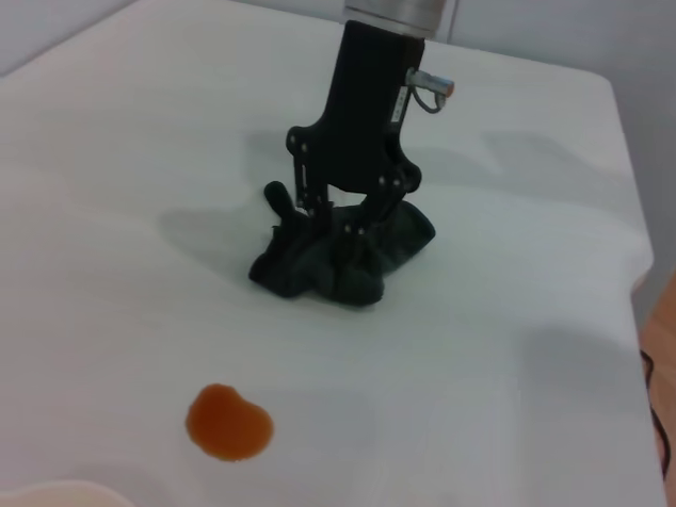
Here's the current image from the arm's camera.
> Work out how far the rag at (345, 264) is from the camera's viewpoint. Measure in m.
0.420
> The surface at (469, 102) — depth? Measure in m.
0.706
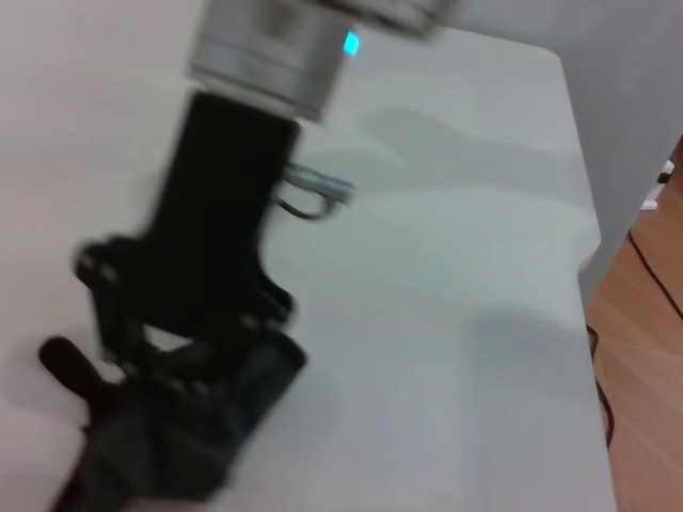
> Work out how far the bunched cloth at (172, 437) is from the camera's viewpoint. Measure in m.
0.266
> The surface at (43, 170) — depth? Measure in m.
0.457
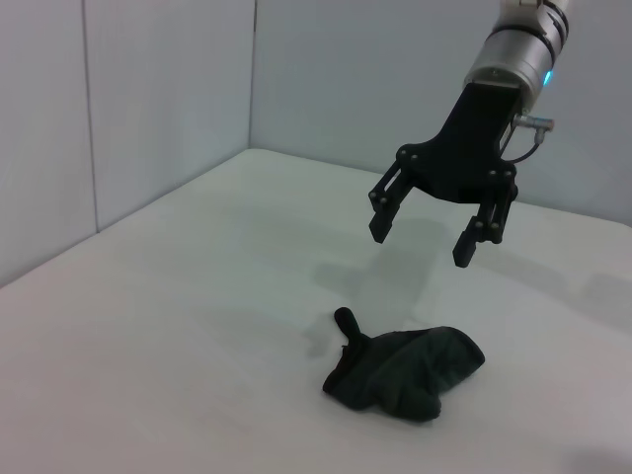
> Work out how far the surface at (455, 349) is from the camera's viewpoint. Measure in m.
0.492
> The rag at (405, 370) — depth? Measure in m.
0.460
